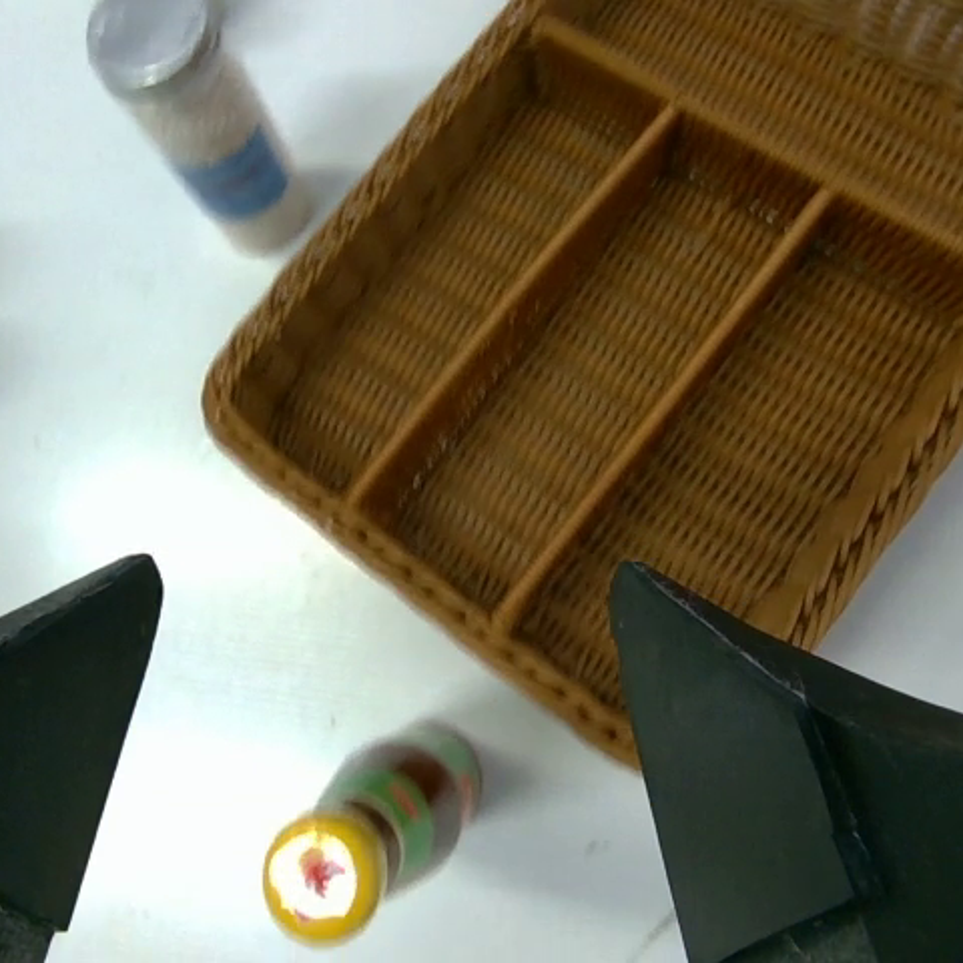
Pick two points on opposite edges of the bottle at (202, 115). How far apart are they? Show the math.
Real size ≈ 5.4 cm
Edge pixels: (157, 146), (251, 83)
Size in the image = √((251 − 157)² + (146 − 83)²) = 113 px
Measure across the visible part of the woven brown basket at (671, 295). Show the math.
Real size ≈ 29.4 cm
Edge pixels: (405, 129), (908, 515)
Size in the image = √((908 − 405)² + (515 − 129)²) = 634 px
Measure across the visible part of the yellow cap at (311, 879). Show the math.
Real size ≈ 3.3 cm
Edge pixels: (263, 879), (386, 879)
Size in the image = 386 − 263 = 123 px
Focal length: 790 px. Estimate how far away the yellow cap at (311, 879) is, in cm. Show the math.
Depth = focal length × real size / size in the image = 790 × 3.3 / 123 = 21.2 cm
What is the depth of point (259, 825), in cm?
39.9
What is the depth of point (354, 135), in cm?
47.4
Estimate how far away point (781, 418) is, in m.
0.39
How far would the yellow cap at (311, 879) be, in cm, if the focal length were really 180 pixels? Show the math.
Depth = focal length × real size / size in the image = 180 × 3.3 / 123 = 4.8 cm
